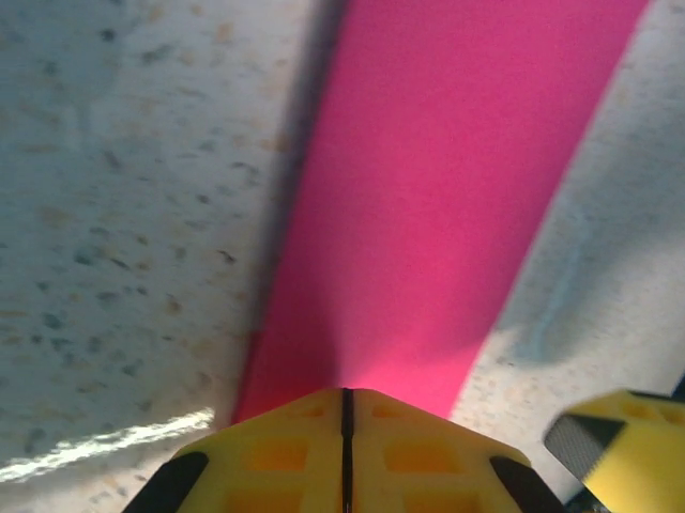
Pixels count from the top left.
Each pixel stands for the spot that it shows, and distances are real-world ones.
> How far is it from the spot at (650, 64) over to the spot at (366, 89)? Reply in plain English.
Roughly 11.5 cm in a straight line.
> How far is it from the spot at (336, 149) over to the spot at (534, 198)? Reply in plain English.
Roughly 7.7 cm in a straight line.
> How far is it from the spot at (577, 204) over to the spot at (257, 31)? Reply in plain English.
Roughly 12.8 cm in a straight line.
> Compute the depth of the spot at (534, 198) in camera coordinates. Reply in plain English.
12.6 cm.
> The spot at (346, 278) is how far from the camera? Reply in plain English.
9.2 cm from the camera.
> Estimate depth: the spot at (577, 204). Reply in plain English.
14.5 cm, roughly.
